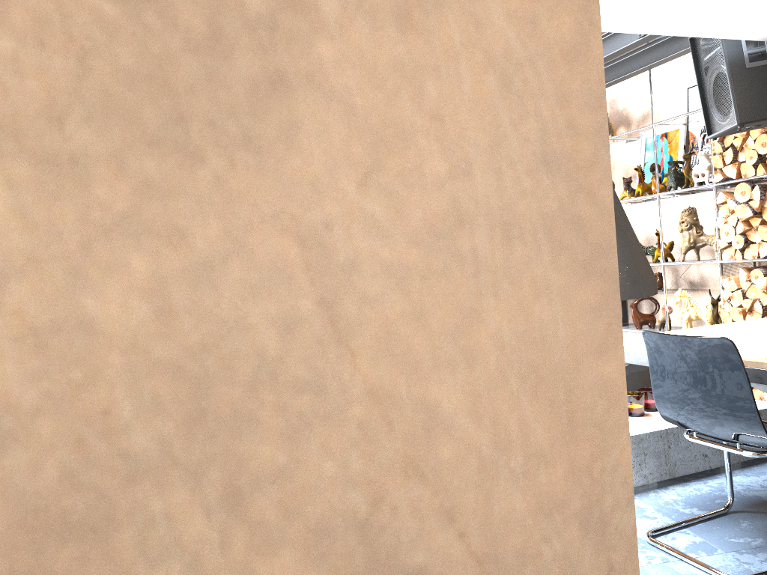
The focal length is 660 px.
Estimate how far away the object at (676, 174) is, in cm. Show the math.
Endpoints: (675, 160), (675, 190)
True span ~ 24.1 cm
Span in the image = 190 - 160 = 30 px
Distance = focal length * true span / span in the image = 660 * 24.1 / 30 = 530.2 cm
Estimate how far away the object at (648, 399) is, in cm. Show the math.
Endpoints: (644, 387), (650, 411)
True span ~ 13.7 cm
Span in the image = sqrt((650 - 644)**2 + (411 - 387)**2) = 25 px
Distance = focal length * true span / span in the image = 660 * 13.7 / 25 = 361.7 cm
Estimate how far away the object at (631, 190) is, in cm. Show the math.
Endpoints: (622, 192), (650, 191)
True span ~ 24.6 cm
Span in the image = sqrt((650 - 622)**2 + (192 - 191)**2) = 28 px
Distance = focal length * true span / span in the image = 660 * 24.6 / 28 = 579.9 cm
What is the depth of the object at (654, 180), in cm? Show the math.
Endpoints: (654, 162), (656, 193)
True span ~ 25.8 cm
Span in the image = sqrt((656 - 654)**2 + (193 - 162)**2) = 31 px
Distance = focal length * true span / span in the image = 660 * 25.8 / 31 = 549.3 cm
